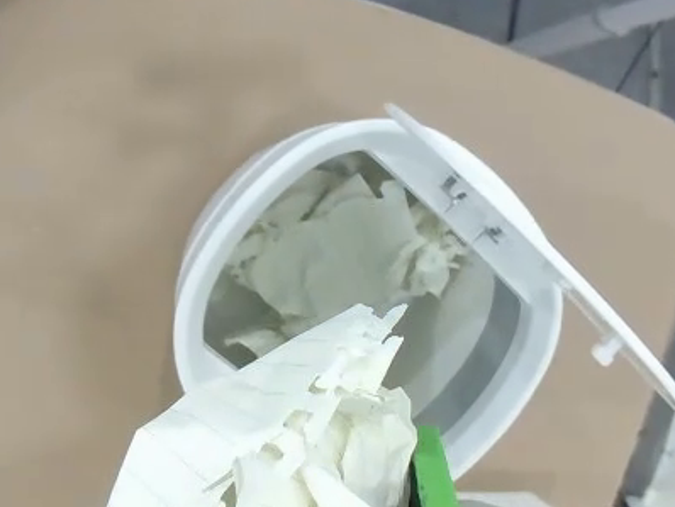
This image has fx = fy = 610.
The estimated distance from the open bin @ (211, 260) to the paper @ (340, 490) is 103 millimetres.
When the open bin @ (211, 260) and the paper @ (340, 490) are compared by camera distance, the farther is the open bin.
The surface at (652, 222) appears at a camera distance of 386 millimetres.
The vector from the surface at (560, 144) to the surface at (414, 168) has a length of 194 millimetres.
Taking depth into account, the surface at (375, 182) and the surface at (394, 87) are 84 millimetres apart.
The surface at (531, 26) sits 1275 millimetres from the camera.
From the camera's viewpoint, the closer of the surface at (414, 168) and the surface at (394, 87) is the surface at (414, 168).
